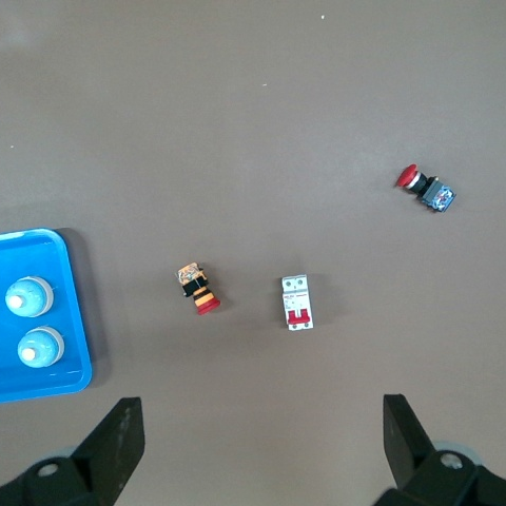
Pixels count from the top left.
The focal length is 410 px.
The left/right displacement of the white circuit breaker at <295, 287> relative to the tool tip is 2.3 centimetres to the right.
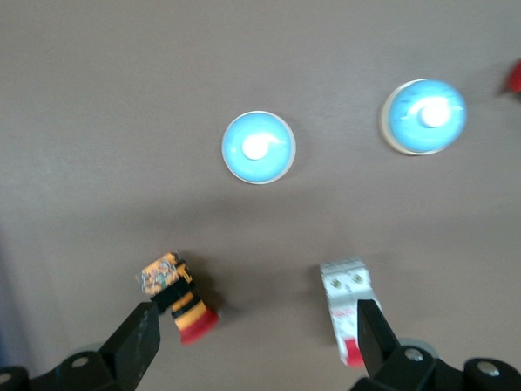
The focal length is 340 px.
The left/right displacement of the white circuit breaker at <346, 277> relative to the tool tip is 6.6 centimetres to the right.
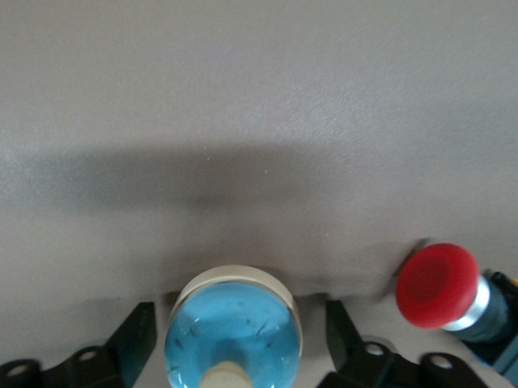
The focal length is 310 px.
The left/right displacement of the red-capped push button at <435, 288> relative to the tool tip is 8.2 centimetres to the right.
